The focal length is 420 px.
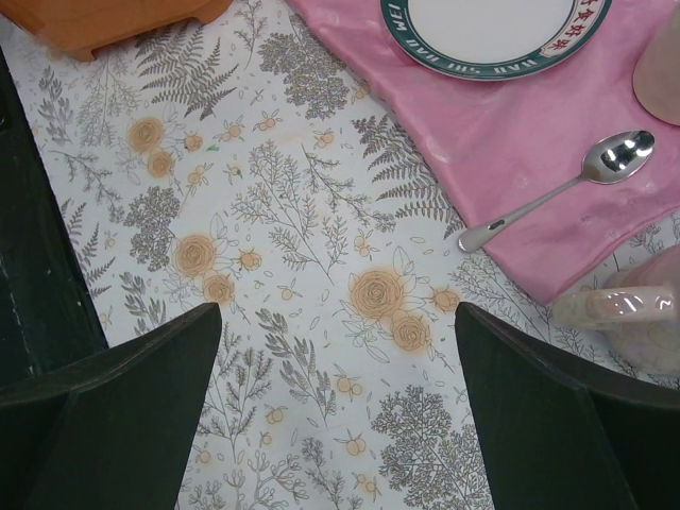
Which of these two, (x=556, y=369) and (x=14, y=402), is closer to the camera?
(x=14, y=402)

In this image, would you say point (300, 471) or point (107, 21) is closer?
point (300, 471)

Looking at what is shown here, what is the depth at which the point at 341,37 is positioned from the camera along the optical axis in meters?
0.40

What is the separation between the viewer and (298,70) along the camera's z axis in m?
0.41

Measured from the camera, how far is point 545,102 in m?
0.35

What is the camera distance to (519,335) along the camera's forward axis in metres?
0.11

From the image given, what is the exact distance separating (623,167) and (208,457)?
15.81 inches

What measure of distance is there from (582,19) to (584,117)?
0.288ft

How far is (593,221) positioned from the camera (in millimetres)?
317

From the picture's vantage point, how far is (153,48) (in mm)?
451

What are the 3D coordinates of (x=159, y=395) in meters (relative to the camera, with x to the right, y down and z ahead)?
(-0.044, 0.033, 0.100)

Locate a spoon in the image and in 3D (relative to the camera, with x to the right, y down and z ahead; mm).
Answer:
(615, 159), at (213, -77, 319)

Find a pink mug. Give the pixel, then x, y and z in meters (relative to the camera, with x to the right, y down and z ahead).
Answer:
(627,312), at (0.156, 0.029, 0.225)

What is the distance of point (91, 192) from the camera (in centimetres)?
42.0

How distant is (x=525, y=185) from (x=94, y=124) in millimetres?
434

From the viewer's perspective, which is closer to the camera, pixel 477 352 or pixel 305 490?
pixel 477 352

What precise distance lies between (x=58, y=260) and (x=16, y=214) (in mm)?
80

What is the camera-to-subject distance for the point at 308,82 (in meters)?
0.41

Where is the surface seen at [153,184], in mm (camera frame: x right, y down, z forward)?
(-184, -74, 410)
